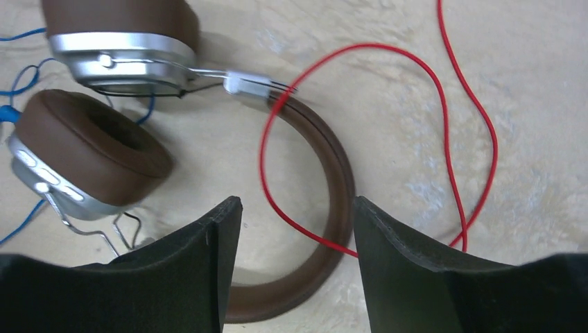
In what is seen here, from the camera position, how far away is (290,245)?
0.218 metres

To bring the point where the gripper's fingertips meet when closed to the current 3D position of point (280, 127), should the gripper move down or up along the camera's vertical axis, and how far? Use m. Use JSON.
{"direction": "up", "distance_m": 0.047}

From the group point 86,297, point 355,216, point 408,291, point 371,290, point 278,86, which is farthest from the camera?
point 278,86

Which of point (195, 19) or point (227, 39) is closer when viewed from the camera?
point (195, 19)

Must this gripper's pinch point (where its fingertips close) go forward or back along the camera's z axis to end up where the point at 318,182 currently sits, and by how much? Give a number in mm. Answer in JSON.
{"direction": "forward", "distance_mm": 68}

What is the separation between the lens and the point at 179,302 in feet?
0.237

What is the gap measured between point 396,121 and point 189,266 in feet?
0.595

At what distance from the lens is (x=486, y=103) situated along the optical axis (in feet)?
0.720

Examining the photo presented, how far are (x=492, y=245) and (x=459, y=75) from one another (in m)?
0.128

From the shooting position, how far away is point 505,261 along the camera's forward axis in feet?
0.732

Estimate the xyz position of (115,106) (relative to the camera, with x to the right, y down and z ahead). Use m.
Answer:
(-0.131, -0.046, 0.212)

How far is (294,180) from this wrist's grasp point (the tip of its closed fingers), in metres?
0.068

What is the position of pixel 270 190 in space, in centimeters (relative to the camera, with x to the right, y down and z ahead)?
(-2.1, 1.4, 21.7)

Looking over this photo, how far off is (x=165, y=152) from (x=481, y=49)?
23.7 cm

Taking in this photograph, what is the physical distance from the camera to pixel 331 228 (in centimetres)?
19.7

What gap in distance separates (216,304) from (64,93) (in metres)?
0.143

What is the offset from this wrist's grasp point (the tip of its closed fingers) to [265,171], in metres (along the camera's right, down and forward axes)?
(-0.023, -0.016, 0.067)

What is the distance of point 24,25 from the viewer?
0.209 meters

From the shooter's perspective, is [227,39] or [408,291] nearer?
[408,291]

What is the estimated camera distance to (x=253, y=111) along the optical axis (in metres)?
0.215

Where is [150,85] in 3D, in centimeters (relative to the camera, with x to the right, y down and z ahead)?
(-8.5, -4.9, 17.1)

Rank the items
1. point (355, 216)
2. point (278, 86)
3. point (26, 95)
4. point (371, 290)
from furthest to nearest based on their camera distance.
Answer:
point (26, 95), point (278, 86), point (355, 216), point (371, 290)

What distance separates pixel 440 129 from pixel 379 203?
0.070 metres

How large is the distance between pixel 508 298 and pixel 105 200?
0.553 feet

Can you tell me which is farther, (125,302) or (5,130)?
(5,130)

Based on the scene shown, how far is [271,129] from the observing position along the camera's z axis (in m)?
0.216

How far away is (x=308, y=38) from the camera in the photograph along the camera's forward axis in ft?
0.704
